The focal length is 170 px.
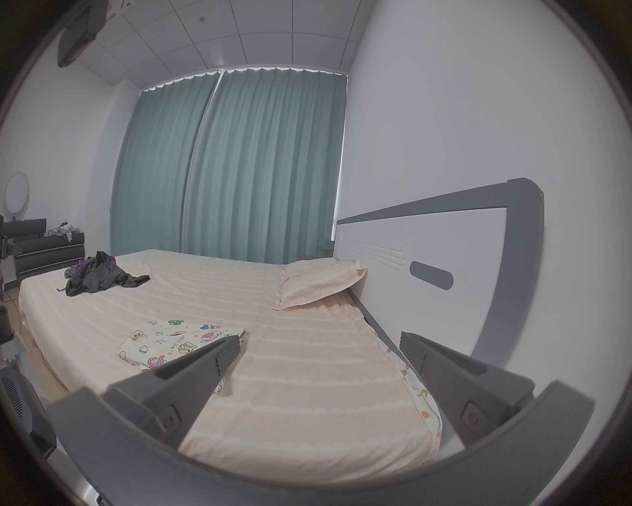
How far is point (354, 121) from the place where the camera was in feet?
4.151

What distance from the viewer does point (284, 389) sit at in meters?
0.307

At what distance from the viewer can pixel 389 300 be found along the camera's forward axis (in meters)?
0.522

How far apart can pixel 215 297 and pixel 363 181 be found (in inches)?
39.12

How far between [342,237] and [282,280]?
558 millimetres

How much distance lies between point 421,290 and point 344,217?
1009 millimetres

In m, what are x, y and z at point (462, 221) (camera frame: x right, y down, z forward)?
(0.288, -0.063, 0.267)

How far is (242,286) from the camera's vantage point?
2.852ft

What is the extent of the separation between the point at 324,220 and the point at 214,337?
166.4 centimetres

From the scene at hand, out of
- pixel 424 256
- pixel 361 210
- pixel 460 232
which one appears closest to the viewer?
pixel 460 232

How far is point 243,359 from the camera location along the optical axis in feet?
1.225

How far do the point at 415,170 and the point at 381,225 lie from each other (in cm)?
25.6

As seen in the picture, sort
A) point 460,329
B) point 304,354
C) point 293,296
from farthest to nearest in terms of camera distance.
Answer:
point 293,296 → point 304,354 → point 460,329

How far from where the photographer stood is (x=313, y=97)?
1621mm

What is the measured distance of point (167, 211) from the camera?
1621mm

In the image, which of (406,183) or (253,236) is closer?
(406,183)

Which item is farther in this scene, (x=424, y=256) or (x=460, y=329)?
(x=424, y=256)

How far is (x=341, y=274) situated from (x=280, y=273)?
589mm

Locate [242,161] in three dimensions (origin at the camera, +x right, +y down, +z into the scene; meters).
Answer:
(-0.818, -1.021, 1.662)

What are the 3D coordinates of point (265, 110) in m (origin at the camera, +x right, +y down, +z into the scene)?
(-0.595, -1.678, 1.590)

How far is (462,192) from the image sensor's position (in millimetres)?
268

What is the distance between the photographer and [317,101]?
163.4cm

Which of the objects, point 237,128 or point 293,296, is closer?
point 293,296
